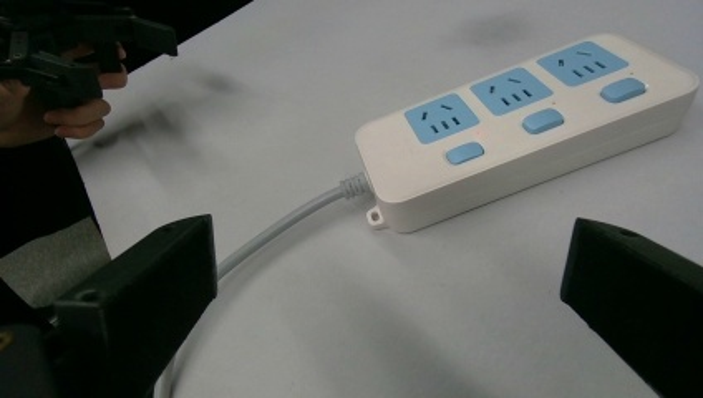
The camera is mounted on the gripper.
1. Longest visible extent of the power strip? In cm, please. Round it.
17 cm
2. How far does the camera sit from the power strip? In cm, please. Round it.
18 cm
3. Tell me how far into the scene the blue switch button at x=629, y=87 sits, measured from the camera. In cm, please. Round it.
18 cm
